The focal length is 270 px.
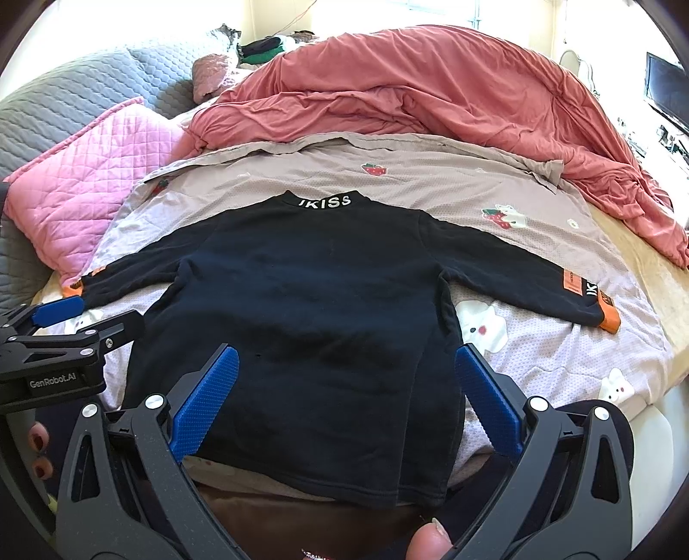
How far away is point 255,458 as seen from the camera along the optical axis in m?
0.207

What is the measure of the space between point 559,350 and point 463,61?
794 millimetres

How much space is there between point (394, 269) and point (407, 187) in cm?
24.0

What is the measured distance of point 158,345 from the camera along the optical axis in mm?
270

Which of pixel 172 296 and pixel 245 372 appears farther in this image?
pixel 172 296

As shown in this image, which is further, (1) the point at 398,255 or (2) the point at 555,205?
(2) the point at 555,205

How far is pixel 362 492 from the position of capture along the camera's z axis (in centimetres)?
17.9

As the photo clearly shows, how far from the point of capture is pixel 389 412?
221 mm

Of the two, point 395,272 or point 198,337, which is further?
point 395,272

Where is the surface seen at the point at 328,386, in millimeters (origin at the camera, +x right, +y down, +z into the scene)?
(-15, 114, 251)

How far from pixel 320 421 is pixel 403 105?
0.786 meters

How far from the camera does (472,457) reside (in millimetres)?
196

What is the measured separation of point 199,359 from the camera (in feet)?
0.877

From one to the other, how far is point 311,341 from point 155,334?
213mm

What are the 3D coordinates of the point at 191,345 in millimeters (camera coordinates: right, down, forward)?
(-185, 87, 276)

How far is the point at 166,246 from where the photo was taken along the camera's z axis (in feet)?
1.361

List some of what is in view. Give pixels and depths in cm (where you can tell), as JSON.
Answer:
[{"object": "orange band", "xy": [609, 316]}, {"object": "collar", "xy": [321, 201], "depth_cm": 46.9}]

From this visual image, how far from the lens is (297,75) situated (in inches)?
24.46
